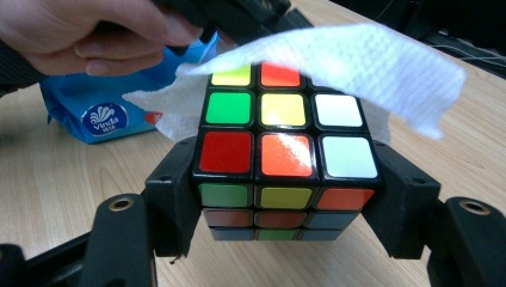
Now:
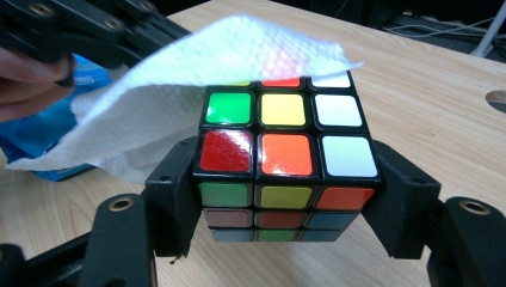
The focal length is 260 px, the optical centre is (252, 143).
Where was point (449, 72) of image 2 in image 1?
[502, 103]
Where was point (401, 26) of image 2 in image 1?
[434, 45]
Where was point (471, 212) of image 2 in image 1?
on the gripper
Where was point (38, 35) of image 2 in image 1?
out of view
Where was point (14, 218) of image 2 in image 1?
[45, 173]
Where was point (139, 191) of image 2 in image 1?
hidden
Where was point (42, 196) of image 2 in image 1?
[73, 156]
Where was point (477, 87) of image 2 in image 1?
out of view
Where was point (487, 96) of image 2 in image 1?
out of view
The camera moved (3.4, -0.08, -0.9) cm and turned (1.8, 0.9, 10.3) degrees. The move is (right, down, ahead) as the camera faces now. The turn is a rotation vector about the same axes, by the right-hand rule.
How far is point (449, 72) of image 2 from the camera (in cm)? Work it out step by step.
Same point in image 1: (502, 103)
Lens distortion: small
Without the rotation = (502, 103) rotated by (-1.8, -0.9, -10.3) degrees = (482, 69)
Disparity in x = 482 − 449 = 33 px
Pixels from centre = 482 − 252 = 230 px
Depth = (focal length × move right − pixels from centre × move ahead) ÷ disparity = (260 × 3.4 − 230 × (-0.9)) ÷ 33 = (884 − (-207)) ÷ 33 = 1091 ÷ 33 = 33.1 cm
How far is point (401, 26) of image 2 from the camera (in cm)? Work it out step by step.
Same point in image 1: (434, 45)
Lens distortion: small
Without the rotation = (434, 45) rotated by (-1.8, -0.9, -10.3) degrees = (407, 25)
Disparity in x = 407 − 401 = 6 px, too small to triangulate
Depth ≈ 173.8 cm
